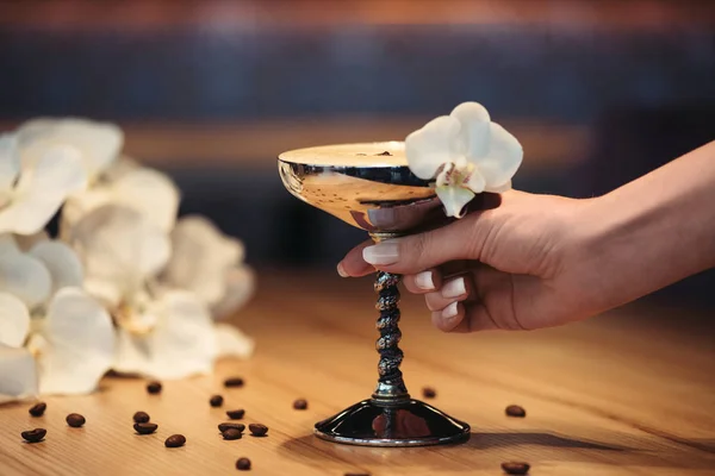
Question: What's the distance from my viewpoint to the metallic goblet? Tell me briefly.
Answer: Depth: 92.4 centimeters.

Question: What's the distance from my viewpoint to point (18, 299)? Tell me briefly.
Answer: Depth: 106.8 centimeters.

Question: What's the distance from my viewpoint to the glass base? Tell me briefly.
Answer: Depth: 94.4 centimeters.

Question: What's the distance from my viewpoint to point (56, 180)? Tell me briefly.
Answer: Depth: 111.0 centimeters.

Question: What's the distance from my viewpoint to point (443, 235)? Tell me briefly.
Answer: Depth: 92.8 centimeters.

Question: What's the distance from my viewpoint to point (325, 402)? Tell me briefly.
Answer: Depth: 105.9 centimeters.

